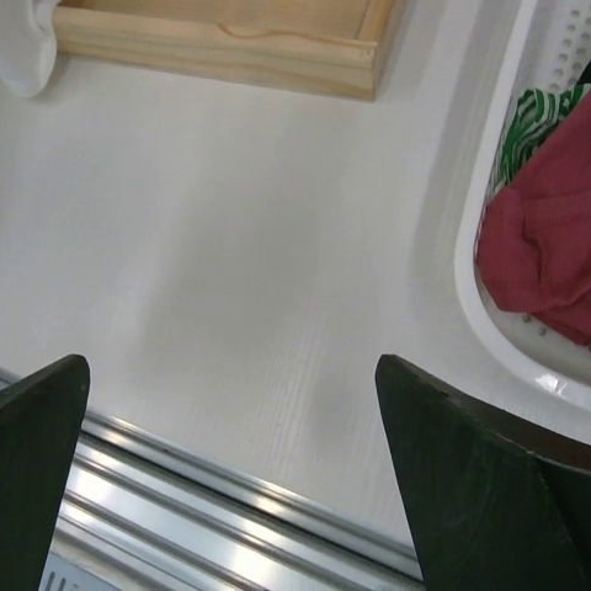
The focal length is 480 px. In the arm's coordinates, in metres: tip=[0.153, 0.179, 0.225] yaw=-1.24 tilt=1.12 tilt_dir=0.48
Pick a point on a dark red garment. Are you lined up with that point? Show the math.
Dark red garment: at (557, 257)
Going straight down, the gripper lands at: (321, 391)
Error right in the image ≈ 0.150 m
Error up in the image ≈ 0.076 m
Image right, in the arm's axes = (cos(yaw), sin(yaw)) = (cos(-1.24), sin(-1.24)) = (0.325, -0.946)
Image up, in the arm's axes = (-sin(yaw), cos(yaw)) = (0.946, 0.325)
Move = error right × image right + error up × image up = 0.150 × (0.325, -0.946) + 0.076 × (0.946, 0.325) = (0.121, -0.117) m
Target = tip + move = (0.153, 0.179) + (0.121, -0.117) = (0.274, 0.062) m
Distance to move = √(0.121² + (-0.117)²) = 0.168 m
Lined up (within 0.02 m)? 0.168 ≥ 0.02, so no
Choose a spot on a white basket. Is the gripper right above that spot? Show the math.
White basket: at (557, 33)
Going straight down, the gripper lands at: (321, 391)
Error right in the image ≈ 0.182 m
Error up in the image ≈ 0.256 m
Image right, in the arm's axes = (cos(yaw), sin(yaw)) = (cos(-1.24), sin(-1.24)) = (0.325, -0.946)
Image up, in the arm's axes = (-sin(yaw), cos(yaw)) = (0.946, 0.325)
Move = error right × image right + error up × image up = 0.182 × (0.325, -0.946) + 0.256 × (0.946, 0.325) = (0.301, -0.089) m
Target = tip + move = (0.153, 0.179) + (0.301, -0.089) = (0.454, 0.090) m
Distance to move = √(0.301² + (-0.089)²) = 0.314 m
Lined up (within 0.02 m)? 0.314 ≥ 0.02, so no
